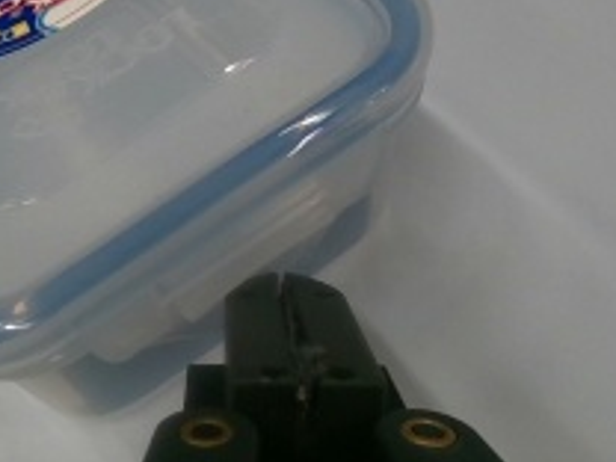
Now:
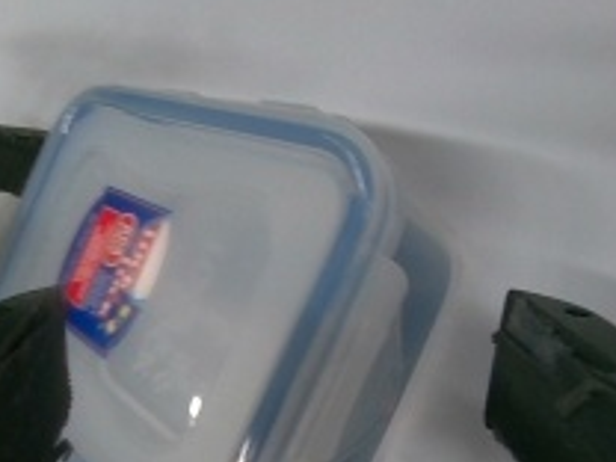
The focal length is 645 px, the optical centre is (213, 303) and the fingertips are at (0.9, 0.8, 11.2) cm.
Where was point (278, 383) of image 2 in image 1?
[187, 198]
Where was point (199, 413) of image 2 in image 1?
[62, 183]
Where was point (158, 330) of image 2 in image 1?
[55, 69]
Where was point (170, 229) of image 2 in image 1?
out of view
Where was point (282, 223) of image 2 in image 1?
[283, 38]
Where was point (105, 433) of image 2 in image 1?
out of view
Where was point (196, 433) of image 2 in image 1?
[43, 206]
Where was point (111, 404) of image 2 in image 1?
out of view
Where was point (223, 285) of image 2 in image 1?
[173, 62]
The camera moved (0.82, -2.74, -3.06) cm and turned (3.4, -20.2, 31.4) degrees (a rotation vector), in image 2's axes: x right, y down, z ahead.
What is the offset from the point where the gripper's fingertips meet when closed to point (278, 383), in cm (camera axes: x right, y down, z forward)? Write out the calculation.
In image 1: (187, 198)
Lens distortion: small
Corrected for the turn = (187, 198) rotated by (-3.4, 20.2, -31.4) degrees = (365, 200)
Parallax in y = 200 - 383 = -183 px
Pixels from centre = 200 - 303 = -103 px
Depth = (focal length * move down - pixels from centre * move ahead) / parallax = (645 * (-2.74) - (-103) * (-3.06)) / (-183) = (-1767.3 - 315.18) / (-183) = -2082.48 / (-183) = 11.4 cm
Right of the camera = (x - centre x) * depth / focal length = (278 - 213) * 11.4 / 645 = 1.1 cm
Down from the camera = (y - centre y) * depth / focal length = (383 - 303) * 11.4 / 645 = 1.4 cm
Offset = (right, down, depth) - fingertips = (1.1, 1.4, 11.4) - (0.9, 0.8, 11.2) = (0.2, 0.6, 0.2) cm
Would the fingertips close on that exact spot? yes
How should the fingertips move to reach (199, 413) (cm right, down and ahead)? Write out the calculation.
In image 1: (62, 183)
Lens distortion: small
Corrected for the turn = (62, 183) rotated by (-3.4, 20.2, -31.4) degrees = (253, 256)
Parallax in y = 256 - 413 = -157 px
Pixels from centre = 256 - 303 = -47 px
Depth = (focal length * move down - pixels from centre * move ahead) / parallax = (645 * (-2.74) - (-47) * (-3.06)) / (-157) = (-1767.3 - 143.82) / (-157) = -1911.12 / (-157) = 12.2 cm
Right of the camera = (x - centre x) * depth / focal length = (199 - 213) * 12.2 / 645 = -0.3 cm
Down from the camera = (y - centre y) * depth / focal length = (413 - 303) * 12.2 / 645 = 2.1 cm
Offset = (right, down, depth) - fingertips = (-0.3, 2.1, 12.2) - (0.9, 0.8, 11.2) = (-1.2, 1.3, 1.0) cm
Would the fingertips close on that exact spot? maybe
